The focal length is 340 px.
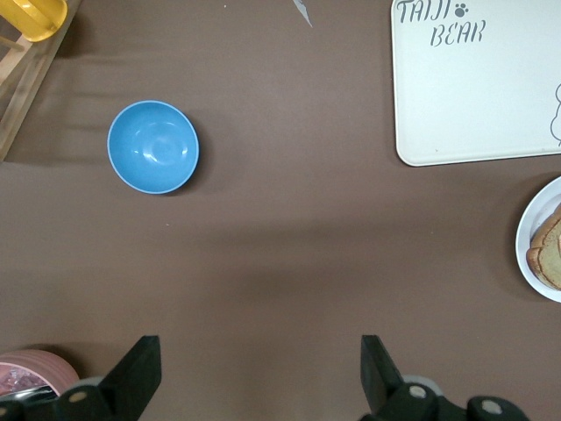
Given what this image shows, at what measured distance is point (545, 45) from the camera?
20.11 inches

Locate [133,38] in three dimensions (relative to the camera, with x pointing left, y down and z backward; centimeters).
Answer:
(22.9, -27.0, -51.6)

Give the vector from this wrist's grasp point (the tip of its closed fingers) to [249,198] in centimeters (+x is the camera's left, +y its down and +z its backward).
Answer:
(4.5, -8.8, -38.8)

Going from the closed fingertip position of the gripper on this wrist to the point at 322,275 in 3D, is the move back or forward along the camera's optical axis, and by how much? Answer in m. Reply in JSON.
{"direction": "forward", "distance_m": 0.406}

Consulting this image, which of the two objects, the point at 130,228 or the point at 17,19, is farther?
the point at 130,228

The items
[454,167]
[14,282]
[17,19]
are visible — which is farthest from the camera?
[14,282]

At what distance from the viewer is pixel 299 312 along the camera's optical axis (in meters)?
0.58

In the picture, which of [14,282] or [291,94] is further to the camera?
[14,282]

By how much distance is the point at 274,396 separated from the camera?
60.6 cm

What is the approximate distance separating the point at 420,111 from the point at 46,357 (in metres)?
0.72

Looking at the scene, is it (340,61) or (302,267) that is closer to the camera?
(340,61)

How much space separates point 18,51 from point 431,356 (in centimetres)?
80.6

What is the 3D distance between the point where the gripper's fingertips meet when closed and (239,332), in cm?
45.2

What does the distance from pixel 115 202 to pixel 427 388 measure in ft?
1.83

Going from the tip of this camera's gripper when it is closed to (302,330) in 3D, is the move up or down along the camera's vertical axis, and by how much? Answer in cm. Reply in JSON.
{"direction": "down", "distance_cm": 13.8}

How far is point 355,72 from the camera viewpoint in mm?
521

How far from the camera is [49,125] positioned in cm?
53.8

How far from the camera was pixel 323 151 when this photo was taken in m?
0.54

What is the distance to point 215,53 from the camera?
518 mm

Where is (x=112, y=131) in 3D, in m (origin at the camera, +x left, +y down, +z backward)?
(0.247, -0.121, -0.489)

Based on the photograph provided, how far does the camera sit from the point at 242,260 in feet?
1.86

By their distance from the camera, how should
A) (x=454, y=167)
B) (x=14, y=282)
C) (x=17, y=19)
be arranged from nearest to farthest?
(x=17, y=19) < (x=454, y=167) < (x=14, y=282)

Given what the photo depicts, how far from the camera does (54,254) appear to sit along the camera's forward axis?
0.57 metres

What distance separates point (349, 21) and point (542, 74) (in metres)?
0.31

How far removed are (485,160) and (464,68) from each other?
0.15 m

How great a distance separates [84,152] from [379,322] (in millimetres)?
564

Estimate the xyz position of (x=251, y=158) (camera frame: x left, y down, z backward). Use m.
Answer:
(0.051, -0.089, -0.543)
